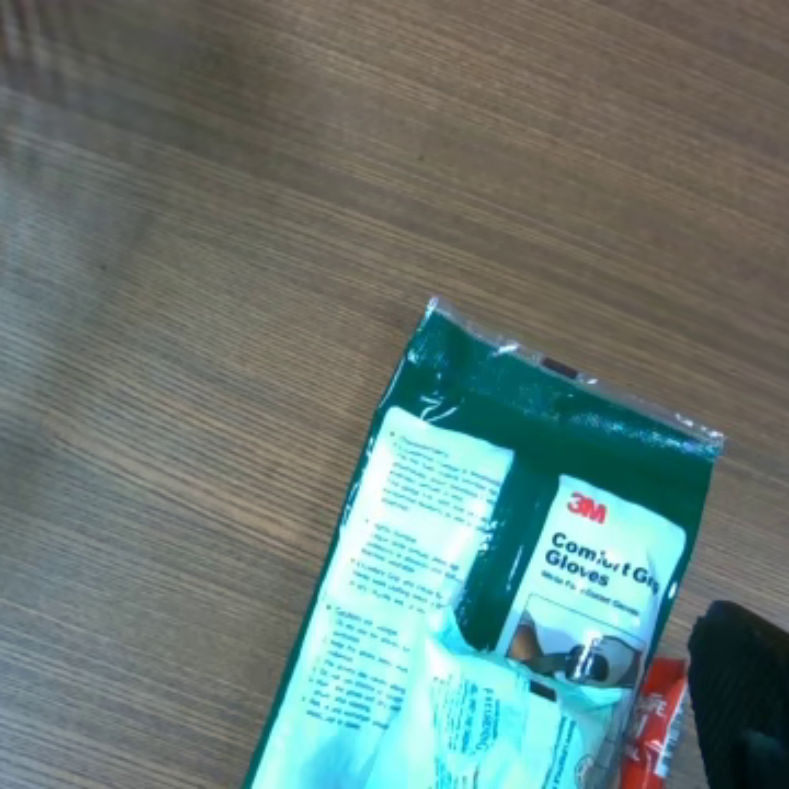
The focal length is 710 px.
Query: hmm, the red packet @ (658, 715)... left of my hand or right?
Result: The red packet @ (658, 715) lies to the gripper's right.
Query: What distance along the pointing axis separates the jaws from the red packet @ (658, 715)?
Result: In the pointing direction, the distance still to close between the jaws and the red packet @ (658, 715) is 11 cm.
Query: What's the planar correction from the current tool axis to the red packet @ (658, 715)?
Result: Aligning the claw with the red packet @ (658, 715) in the gripper's own frame takes 12 cm to the right and 14 cm down.
